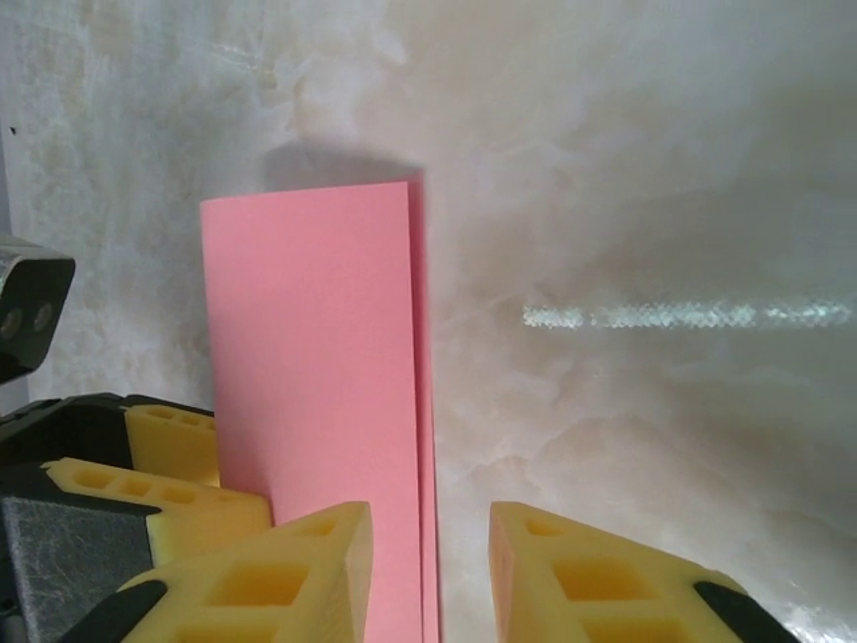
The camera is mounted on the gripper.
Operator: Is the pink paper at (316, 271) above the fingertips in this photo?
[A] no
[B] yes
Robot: [B] yes
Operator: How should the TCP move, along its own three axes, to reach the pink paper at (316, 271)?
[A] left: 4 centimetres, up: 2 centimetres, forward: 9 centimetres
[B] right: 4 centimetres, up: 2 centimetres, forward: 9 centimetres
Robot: [A] left: 4 centimetres, up: 2 centimetres, forward: 9 centimetres
